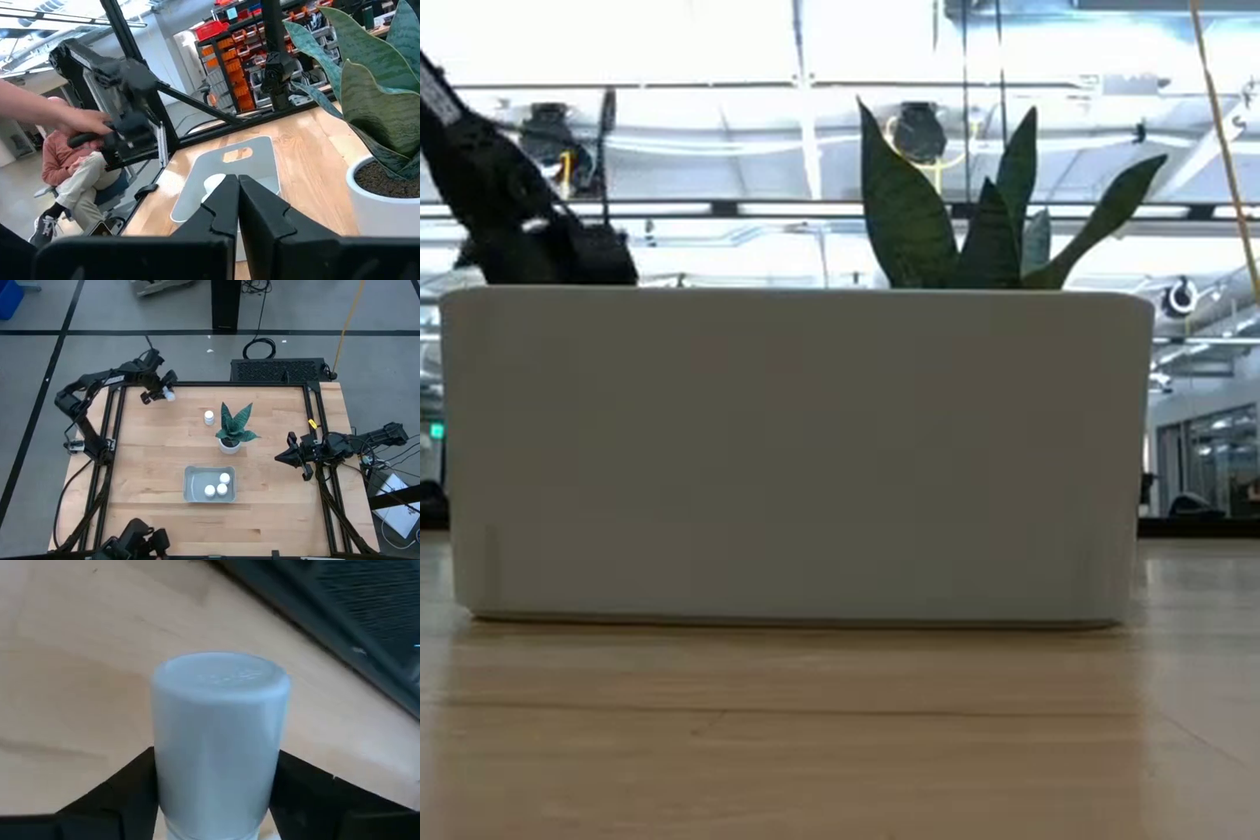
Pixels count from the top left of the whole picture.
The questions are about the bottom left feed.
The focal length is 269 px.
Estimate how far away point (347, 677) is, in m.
0.213
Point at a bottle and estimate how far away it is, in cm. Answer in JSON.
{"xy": [218, 737], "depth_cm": 7.1}
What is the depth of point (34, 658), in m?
0.115
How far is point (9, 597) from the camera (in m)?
0.103
